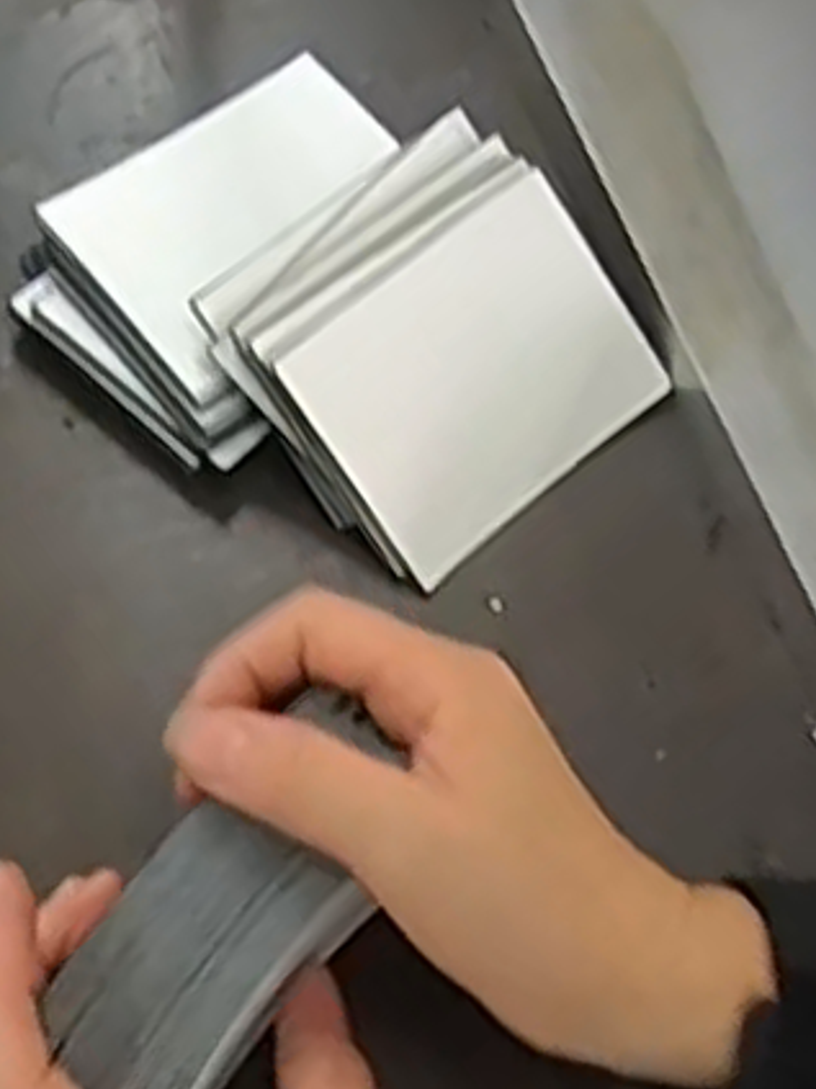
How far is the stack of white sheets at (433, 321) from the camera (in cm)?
47.8
